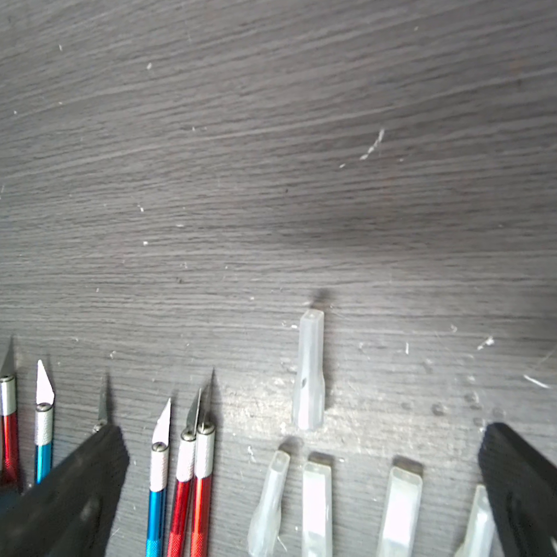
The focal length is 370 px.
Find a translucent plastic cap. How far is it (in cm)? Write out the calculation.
Position in the image: (308, 398)
Edges: (307, 430), (314, 309)
Span in pixels = √((314 - 307)² + (430 - 309)²) = 121 px
Physical span ≈ 4.3 cm
Distance from the camera = focal length × physical span / span in pixels = 370 × 4.3 / 121 = 13.1 cm
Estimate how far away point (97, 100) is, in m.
0.17
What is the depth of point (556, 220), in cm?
11.1
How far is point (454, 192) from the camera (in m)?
0.12
